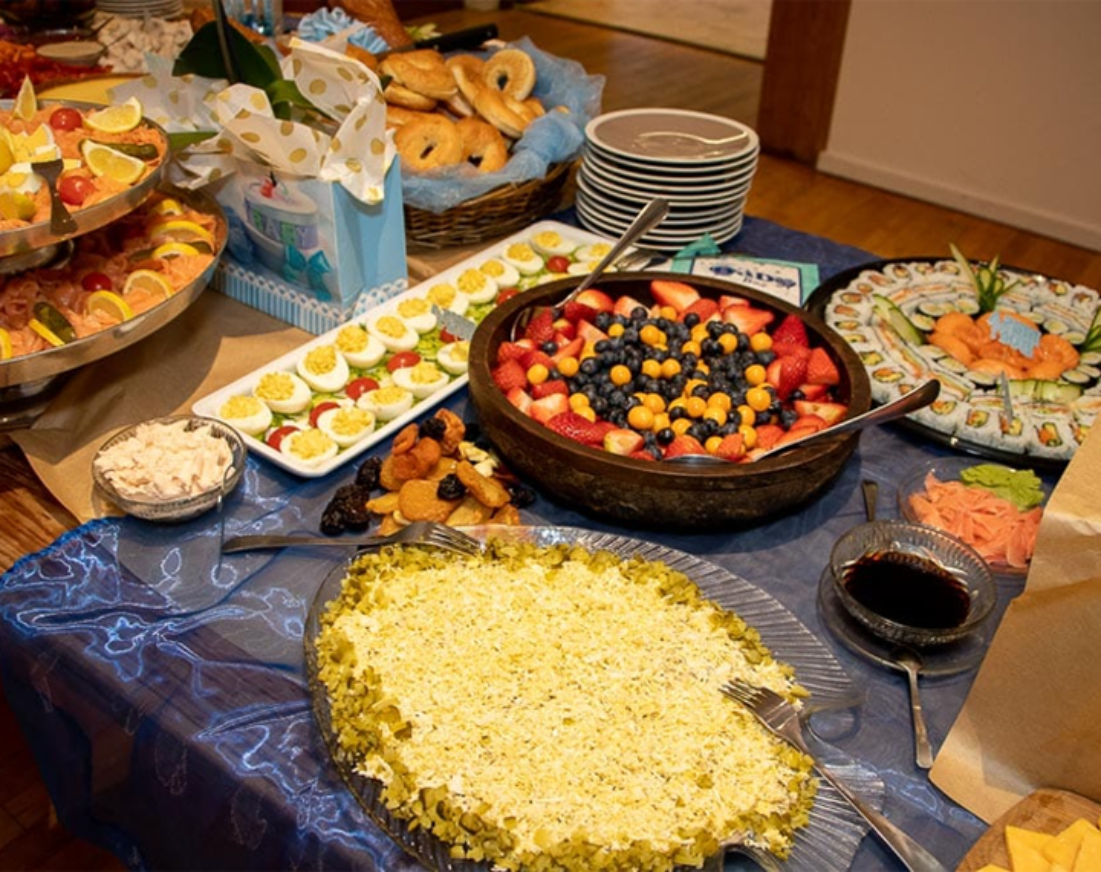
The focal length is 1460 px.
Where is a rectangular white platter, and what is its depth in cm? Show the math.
Position in the image: (378, 370)
Edge pixels: (246, 444), (589, 233)
Span in pixels = √((589 − 246)² + (444 − 233)²) = 403 px
Actual span ≈ 39.3 cm
Distance from the camera = focal length × actual span ÷ span in pixels = 1460 × 39.3 ÷ 403 = 142.4 cm
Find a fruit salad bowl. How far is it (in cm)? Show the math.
Position in the image: (644, 447)
Edge pixels: (470, 386), (858, 435)
Span in pixels = √((858 − 470)² + (435 − 386)²) = 391 px
Actual span ≈ 35.6 cm
Distance from the camera = focal length × actual span ÷ span in pixels = 1460 × 35.6 ÷ 391 = 132.9 cm
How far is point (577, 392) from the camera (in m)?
1.405
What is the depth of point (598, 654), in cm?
114.3
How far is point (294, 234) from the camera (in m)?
1.553
